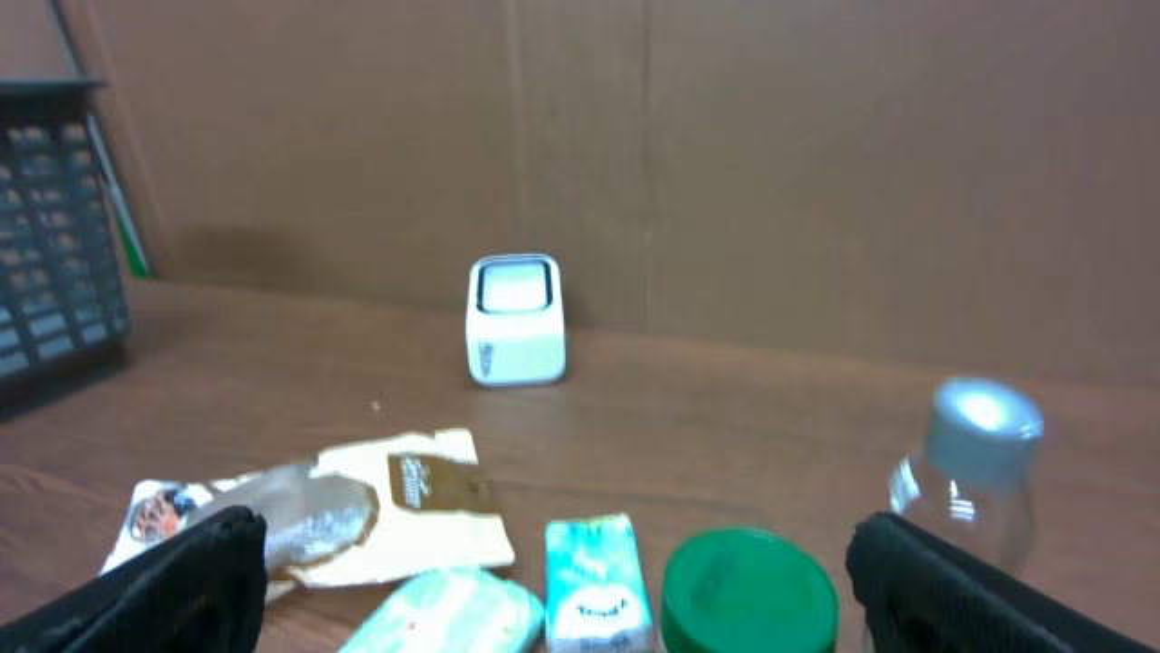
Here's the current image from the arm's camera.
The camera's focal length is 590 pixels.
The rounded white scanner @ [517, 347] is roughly 8.7 centimeters across.
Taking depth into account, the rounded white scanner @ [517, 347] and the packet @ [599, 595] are 26.9 centimeters apart.
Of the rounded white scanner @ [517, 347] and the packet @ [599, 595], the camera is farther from the rounded white scanner.
